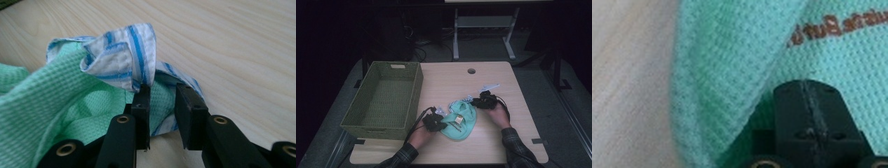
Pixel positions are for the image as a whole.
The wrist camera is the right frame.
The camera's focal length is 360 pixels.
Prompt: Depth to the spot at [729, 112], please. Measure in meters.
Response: 0.092 m

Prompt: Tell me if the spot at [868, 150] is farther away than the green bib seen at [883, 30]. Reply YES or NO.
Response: NO

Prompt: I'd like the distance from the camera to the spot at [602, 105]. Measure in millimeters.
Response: 115 mm

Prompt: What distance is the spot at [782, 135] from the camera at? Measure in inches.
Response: 3.0 in

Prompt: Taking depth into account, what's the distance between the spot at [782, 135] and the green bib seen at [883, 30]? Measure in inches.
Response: 2.6 in

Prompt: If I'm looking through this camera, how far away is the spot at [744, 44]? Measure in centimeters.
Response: 9.7 cm

